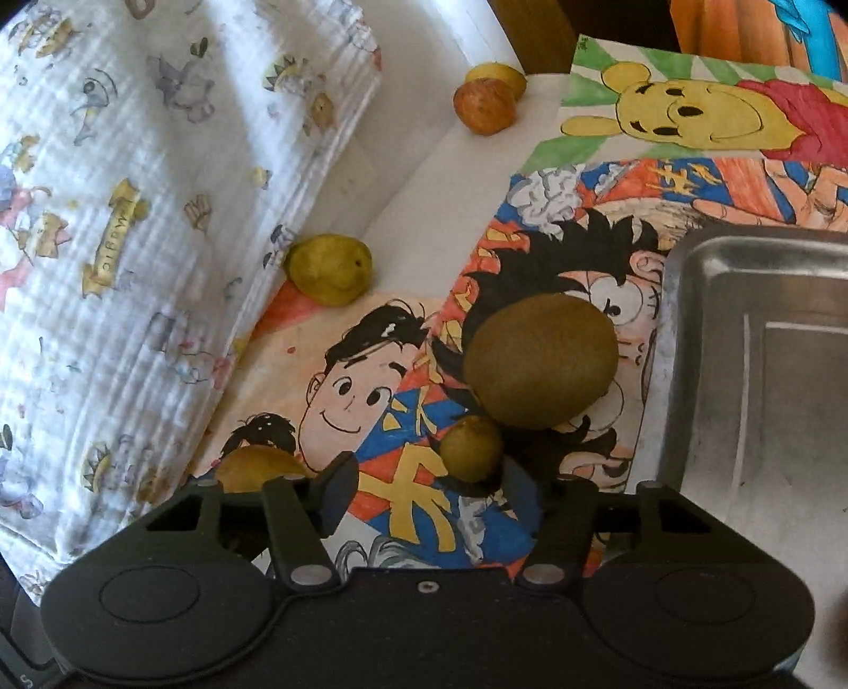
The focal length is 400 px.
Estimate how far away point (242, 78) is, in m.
0.207
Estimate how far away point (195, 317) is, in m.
0.230
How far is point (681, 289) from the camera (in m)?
0.158
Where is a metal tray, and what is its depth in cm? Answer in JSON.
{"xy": [746, 422], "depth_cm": 12.1}
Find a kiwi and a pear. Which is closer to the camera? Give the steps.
Kiwi: at (543, 357), depth: about 14.5 cm
Pear: at (331, 268), depth: about 26.7 cm
Compare the depths: 14.5 < 26.7
Closer: kiwi
